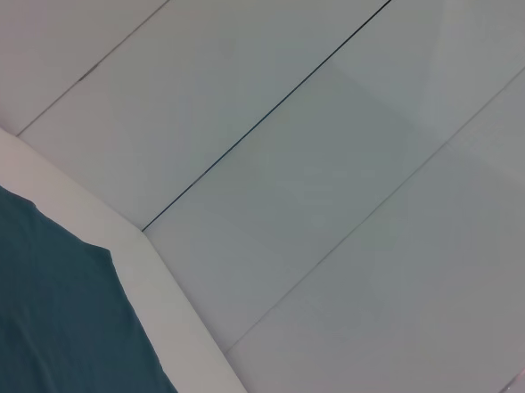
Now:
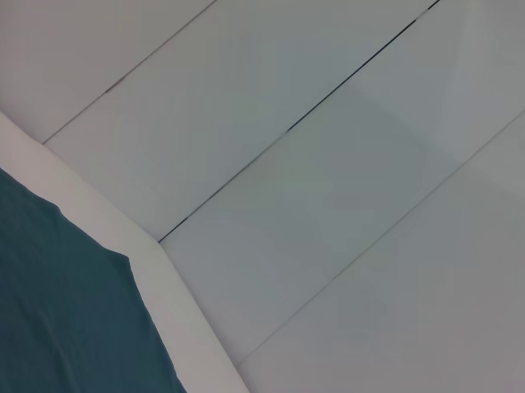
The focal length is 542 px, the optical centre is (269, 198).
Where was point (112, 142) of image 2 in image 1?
[89, 131]
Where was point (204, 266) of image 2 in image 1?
[189, 253]
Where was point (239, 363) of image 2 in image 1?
[227, 349]
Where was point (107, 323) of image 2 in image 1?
[88, 321]
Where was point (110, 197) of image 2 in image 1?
[90, 187]
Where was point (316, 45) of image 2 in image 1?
[295, 25]
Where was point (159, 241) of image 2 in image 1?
[142, 230]
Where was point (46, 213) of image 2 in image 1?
[21, 210]
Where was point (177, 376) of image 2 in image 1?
[163, 370]
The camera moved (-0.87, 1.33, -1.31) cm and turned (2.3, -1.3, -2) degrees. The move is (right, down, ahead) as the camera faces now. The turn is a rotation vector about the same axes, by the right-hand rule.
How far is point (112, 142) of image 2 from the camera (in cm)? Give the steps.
Same point in image 1: (89, 131)
Lens distortion: small
Corrected for the turn = (89, 131) rotated by (-2.3, 1.3, 2) degrees = (105, 147)
Disparity in x = 105 - 112 = -7 px, too small to triangulate
Depth ~ 107.4 cm
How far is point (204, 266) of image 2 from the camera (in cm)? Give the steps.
Same point in image 1: (189, 253)
Lens distortion: small
Corrected for the turn = (189, 253) rotated by (-2.3, 1.3, 2) degrees = (199, 272)
Disparity in y = 272 - 266 = 6 px, too small to triangulate
Depth ~ 120.5 cm
